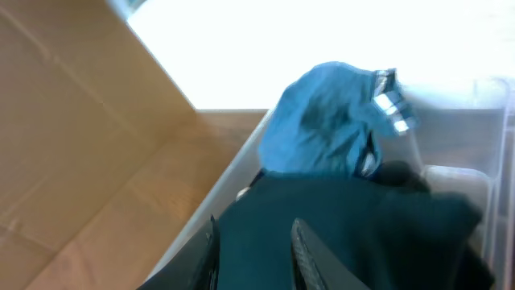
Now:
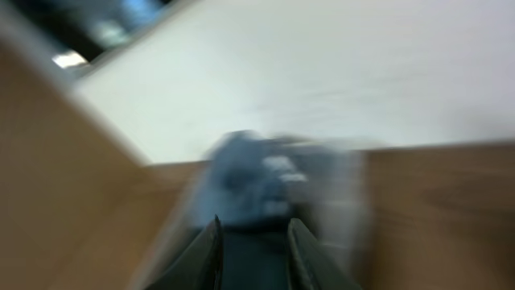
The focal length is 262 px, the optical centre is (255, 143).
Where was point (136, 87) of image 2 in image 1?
[196, 14]
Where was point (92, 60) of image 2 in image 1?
out of view
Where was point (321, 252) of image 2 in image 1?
on the gripper
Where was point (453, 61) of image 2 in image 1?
out of view
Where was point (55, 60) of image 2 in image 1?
out of view
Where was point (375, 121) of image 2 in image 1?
out of view
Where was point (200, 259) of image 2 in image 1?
on the gripper
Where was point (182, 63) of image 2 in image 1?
out of view
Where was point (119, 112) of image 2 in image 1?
[173, 47]
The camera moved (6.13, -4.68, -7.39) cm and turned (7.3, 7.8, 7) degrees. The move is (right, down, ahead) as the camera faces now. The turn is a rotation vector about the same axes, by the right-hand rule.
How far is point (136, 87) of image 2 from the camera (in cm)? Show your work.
Match in image 1: (196, 14)
Lens distortion: small
Without the rotation = (196, 14) rotated by (-7.3, -7.8, -7) degrees = (148, 59)
Disparity in y = 59 - 87 = -28 px
Pixels from centre = 59 - 143 = -84 px
Depth = (focal length * move down - pixels from centre * move ahead) / disparity = (262 * (-4.68) - (-84) * (-7.39)) / (-28) = (-1226.16 - 620.76) / (-28) = -1846.92 / (-28) = 66.0 cm
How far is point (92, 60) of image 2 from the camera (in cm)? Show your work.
Match in image 1: out of view, so can't triangulate
Depth ~ 73.3 cm
